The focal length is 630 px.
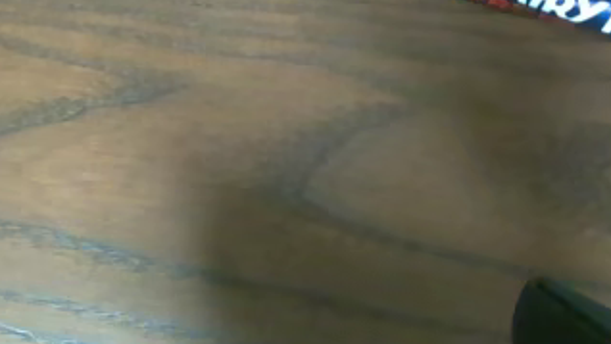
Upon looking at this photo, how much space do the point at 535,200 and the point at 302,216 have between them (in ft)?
0.24

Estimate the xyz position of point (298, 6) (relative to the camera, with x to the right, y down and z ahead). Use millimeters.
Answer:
(-3, -62, 231)

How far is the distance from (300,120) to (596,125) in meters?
0.10

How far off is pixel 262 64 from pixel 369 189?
5.8 cm

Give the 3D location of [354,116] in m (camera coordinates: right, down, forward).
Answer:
(0.016, -0.020, 0.221)

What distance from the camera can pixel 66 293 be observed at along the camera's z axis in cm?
19.7

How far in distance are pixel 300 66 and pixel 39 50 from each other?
0.322ft

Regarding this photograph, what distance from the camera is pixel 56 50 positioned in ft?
0.72

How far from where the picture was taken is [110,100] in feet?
0.71

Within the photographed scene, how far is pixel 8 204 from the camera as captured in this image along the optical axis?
20.3cm

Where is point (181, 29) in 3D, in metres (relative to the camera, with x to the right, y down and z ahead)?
(-0.046, -0.053, 0.225)

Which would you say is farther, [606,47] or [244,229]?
[606,47]

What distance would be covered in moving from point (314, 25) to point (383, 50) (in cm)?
2.6

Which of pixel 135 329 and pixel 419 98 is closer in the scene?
pixel 135 329

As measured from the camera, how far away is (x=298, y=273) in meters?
0.20

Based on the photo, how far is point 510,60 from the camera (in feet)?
0.76

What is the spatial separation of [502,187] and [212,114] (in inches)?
3.89

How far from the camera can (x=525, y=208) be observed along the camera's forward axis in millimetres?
216

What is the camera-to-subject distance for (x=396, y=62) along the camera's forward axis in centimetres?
22.8

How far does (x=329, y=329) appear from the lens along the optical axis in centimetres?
20.1
